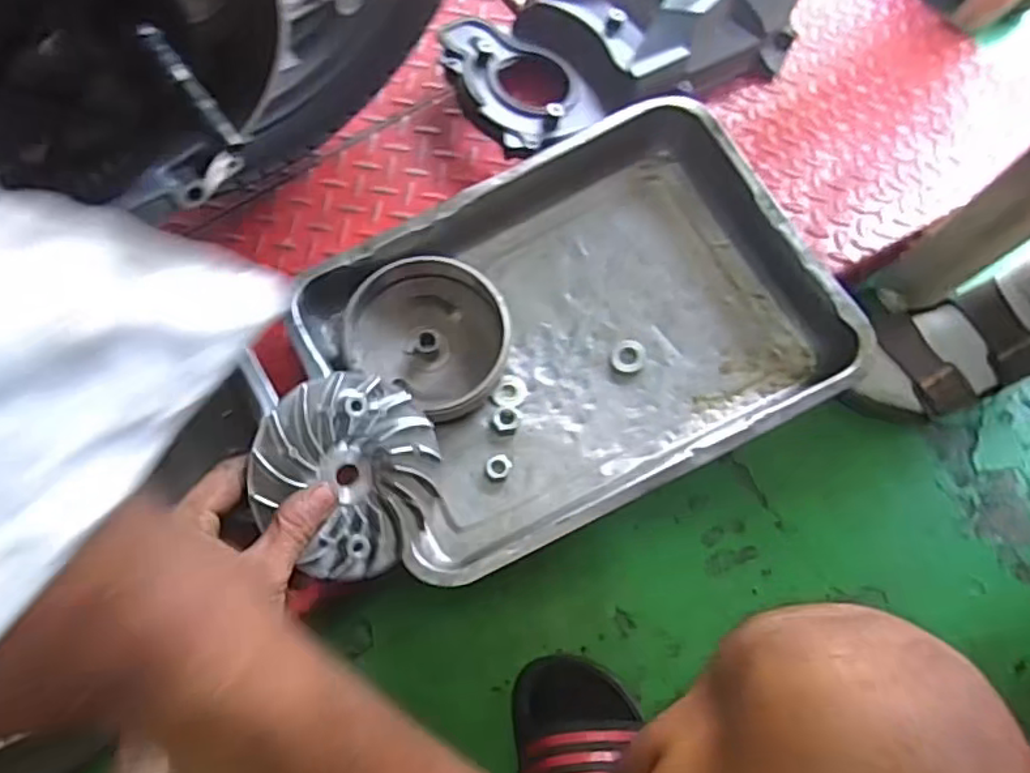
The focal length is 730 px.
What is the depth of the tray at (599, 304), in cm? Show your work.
Opposite edges: (402, 564), (866, 321)
Physical size ≈ 42.0 cm
Apparent size = √((866 - 402)² + (564 - 321)²) = 524 px
Distance = focal length · physical size / apparent size = 730 · 42.0 / 524 = 58.5 cm
